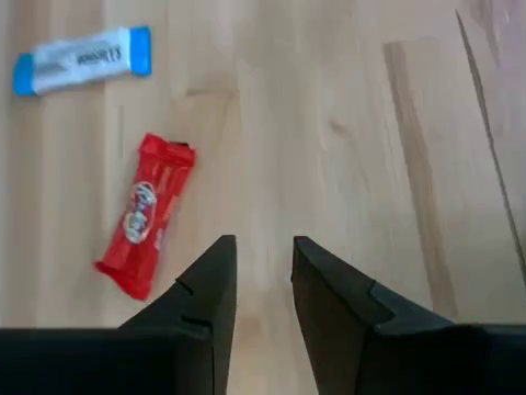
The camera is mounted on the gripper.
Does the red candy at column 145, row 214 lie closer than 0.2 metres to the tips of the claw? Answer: yes
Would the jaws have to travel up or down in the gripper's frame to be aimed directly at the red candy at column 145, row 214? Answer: down
